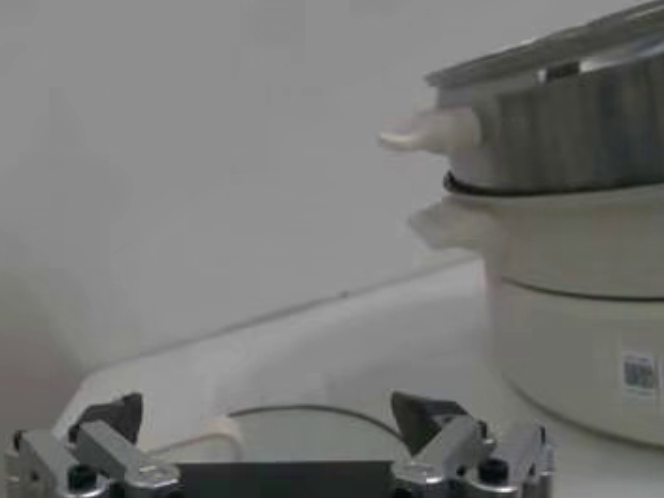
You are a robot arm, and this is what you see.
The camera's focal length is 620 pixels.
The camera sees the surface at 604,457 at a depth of 14 inches.
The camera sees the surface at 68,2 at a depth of 25 inches.
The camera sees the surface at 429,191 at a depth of 29 inches.
